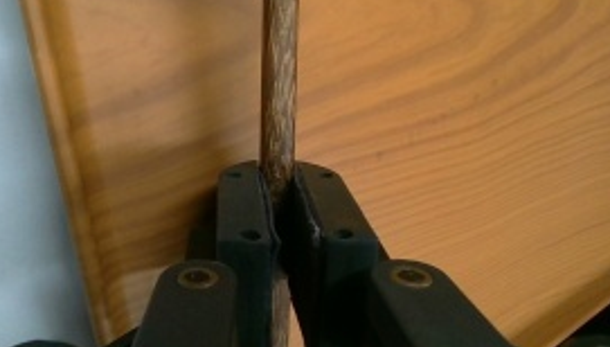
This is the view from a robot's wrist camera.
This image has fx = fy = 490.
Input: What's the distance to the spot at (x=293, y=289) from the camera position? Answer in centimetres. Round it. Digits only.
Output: 9
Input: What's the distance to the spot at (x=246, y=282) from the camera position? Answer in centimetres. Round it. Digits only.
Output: 8
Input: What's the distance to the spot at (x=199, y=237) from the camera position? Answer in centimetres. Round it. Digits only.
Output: 10
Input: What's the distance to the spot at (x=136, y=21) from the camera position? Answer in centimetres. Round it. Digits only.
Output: 9
